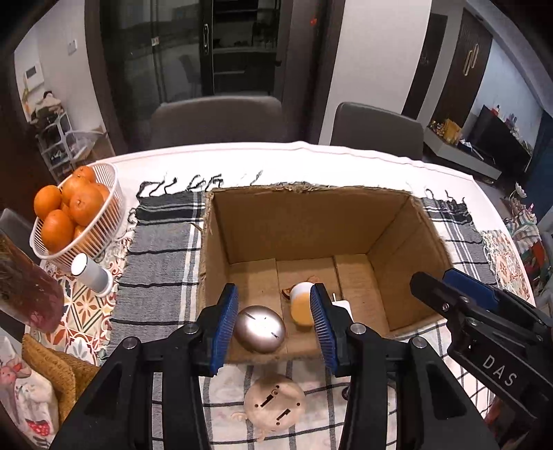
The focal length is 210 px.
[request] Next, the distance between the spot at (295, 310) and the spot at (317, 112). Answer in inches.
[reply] It's about 53.0 in.
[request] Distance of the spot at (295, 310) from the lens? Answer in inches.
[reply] Roughly 9.6 in from the viewpoint.
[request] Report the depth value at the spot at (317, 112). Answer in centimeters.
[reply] About 121.2 cm from the camera.
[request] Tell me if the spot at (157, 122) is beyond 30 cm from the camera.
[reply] Yep
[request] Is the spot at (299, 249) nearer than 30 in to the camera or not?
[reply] Yep
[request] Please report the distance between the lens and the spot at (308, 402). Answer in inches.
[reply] 8.1 in or so.
